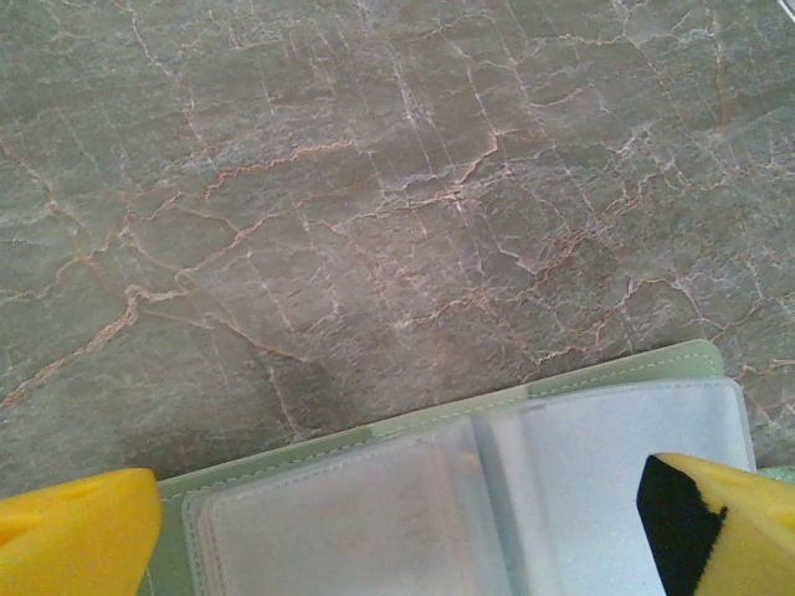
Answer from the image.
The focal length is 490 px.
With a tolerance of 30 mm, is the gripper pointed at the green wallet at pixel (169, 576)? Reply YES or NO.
NO
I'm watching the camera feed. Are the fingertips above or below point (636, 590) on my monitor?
above
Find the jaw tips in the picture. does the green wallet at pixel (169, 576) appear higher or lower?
lower
